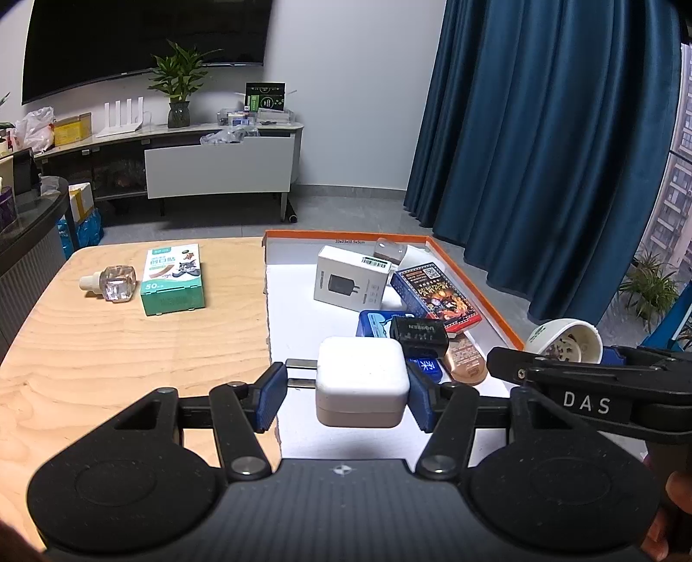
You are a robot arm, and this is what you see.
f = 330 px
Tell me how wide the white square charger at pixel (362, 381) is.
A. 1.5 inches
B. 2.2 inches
A
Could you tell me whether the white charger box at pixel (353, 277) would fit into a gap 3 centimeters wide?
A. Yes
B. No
B
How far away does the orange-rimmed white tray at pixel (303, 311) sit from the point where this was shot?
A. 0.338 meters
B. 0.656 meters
A
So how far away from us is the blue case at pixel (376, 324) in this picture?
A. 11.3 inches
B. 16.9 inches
A
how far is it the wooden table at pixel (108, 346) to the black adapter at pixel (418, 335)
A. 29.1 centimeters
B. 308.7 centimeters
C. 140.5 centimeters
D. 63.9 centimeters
A
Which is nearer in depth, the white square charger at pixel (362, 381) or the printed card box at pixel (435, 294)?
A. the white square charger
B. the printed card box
A
